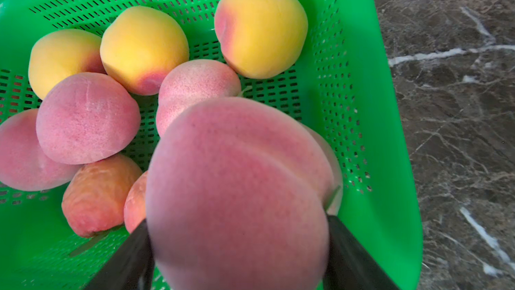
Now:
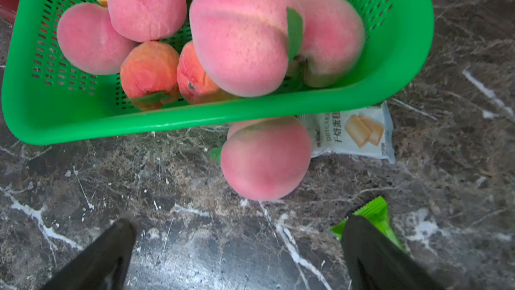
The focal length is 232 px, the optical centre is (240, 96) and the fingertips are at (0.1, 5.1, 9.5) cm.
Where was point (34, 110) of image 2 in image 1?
out of view
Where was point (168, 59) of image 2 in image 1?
[115, 191]
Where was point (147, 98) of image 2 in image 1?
[93, 238]
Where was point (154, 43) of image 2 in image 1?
[100, 169]
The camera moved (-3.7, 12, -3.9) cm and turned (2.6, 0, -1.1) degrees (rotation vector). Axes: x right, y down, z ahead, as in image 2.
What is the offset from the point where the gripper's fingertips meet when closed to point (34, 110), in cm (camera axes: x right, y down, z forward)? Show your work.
Match in image 1: out of view, so can't triangulate
Depth by eye ≈ 23.2 cm
Right of the camera = (x - centre x) · depth / focal length = (34 - 240) · 23.2 / 232 = -20.6 cm
Down from the camera = (y - centre y) · depth / focal length = (110 - 96) · 23.2 / 232 = 1.4 cm
From the fingertips = (right, down, depth) - fingertips = (-20.6, 1.4, 23.2) - (0.1, 5.1, 9.5) = (-20.7, -3.7, 13.7) cm
If I closed now, would that point be between the fingertips? no
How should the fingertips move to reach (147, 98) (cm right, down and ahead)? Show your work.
Match in image 1: (93, 238)
Lens distortion: small
With the camera's turn undone = (93, 238) rotated by (-2.6, 0, 1.1) degrees = (86, 250)
Parallax in y = 250 - 98 = 152 px
Pixels from centre = 250 - 96 = 154 px
Depth = (focal length · move down - pixels from centre · move ahead) / parallax = (232 · 12 - 154 · (-3.9)) / 152 = (2784 - (-600.6)) / 152 = 3384.6 / 152 = 22.3 cm
Right of the camera = (x - centre x) · depth / focal length = (147 - 240) · 22.3 / 232 = -8.9 cm
Down from the camera = (y - centre y) · depth / focal length = (98 - 96) · 22.3 / 232 = 0.2 cm
From the fingertips = (right, down, depth) - fingertips = (-8.9, 0.2, 22.3) - (0.1, 5.1, 9.5) = (-9.0, -4.9, 12.8) cm
If I closed now, would that point be between the fingertips? no
